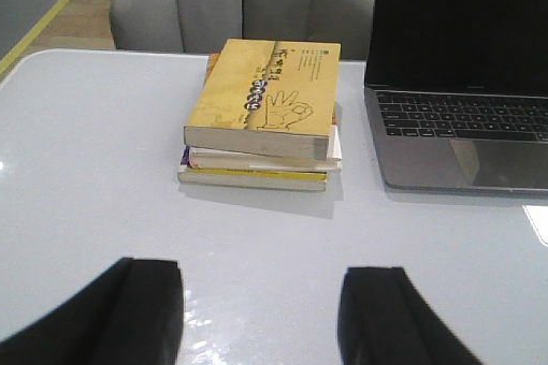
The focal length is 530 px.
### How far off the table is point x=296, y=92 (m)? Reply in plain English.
Relative to the table, the height of point x=296, y=92 is 0.068m.

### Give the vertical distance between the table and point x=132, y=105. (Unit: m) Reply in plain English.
Point x=132, y=105 is 0.000m above the table.

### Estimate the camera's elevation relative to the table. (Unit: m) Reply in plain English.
The lens's height over the table is 0.351m.

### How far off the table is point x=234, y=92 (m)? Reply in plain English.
Relative to the table, the height of point x=234, y=92 is 0.065m.

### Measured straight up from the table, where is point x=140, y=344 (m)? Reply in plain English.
Measured up from the table, point x=140, y=344 is at 0.278m.

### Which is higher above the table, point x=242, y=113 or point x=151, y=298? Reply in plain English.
Of point x=242, y=113 and point x=151, y=298, point x=151, y=298 is higher.

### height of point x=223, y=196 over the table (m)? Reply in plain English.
Relative to the table, the height of point x=223, y=196 is 0.000m.

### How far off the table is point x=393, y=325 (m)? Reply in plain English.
Point x=393, y=325 is 0.275m above the table.

